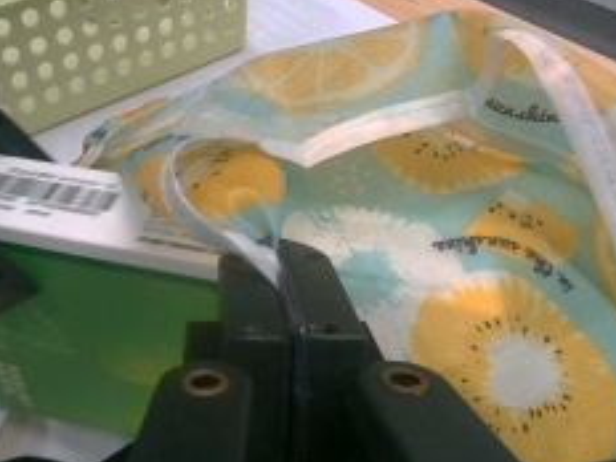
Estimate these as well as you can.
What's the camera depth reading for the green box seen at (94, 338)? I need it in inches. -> Its depth is about 6.1 inches.
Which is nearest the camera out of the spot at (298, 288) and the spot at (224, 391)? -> The spot at (224, 391) is nearer.
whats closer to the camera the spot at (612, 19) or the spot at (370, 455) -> Closer: the spot at (370, 455)
